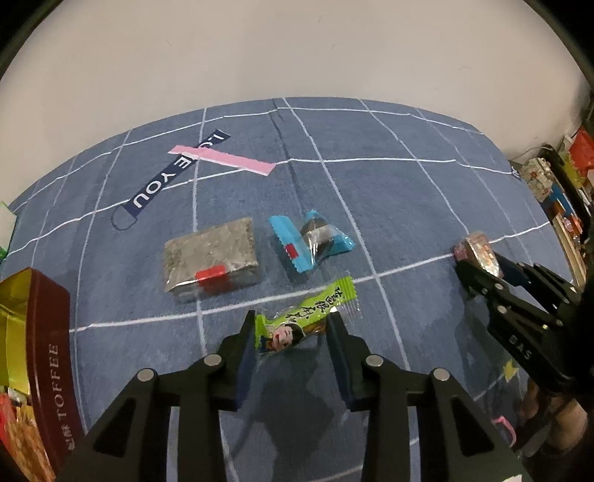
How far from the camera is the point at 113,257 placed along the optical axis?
0.15m

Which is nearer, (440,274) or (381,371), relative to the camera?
(381,371)

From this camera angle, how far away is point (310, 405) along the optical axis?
4.47 inches

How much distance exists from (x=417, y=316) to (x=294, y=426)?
0.11 m

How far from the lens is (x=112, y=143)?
23.6 cm

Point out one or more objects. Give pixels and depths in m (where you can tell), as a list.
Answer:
- green candy (306, 319): 0.113 m
- tin (48, 356)

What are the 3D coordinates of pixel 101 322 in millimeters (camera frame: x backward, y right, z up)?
(-124, -148, -51)

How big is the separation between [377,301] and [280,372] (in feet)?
0.26

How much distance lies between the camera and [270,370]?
0.12m

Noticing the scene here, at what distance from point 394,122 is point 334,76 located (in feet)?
0.39

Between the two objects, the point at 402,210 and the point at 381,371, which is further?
the point at 402,210

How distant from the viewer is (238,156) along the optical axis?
0.21 metres

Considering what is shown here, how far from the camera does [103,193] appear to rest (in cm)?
18.6

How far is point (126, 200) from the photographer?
181 mm

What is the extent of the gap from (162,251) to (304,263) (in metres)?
0.11

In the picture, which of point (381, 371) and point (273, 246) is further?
point (273, 246)

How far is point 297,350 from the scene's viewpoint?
0.13m

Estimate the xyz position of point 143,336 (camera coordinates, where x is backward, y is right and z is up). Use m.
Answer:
(-0.125, -0.103, -0.055)
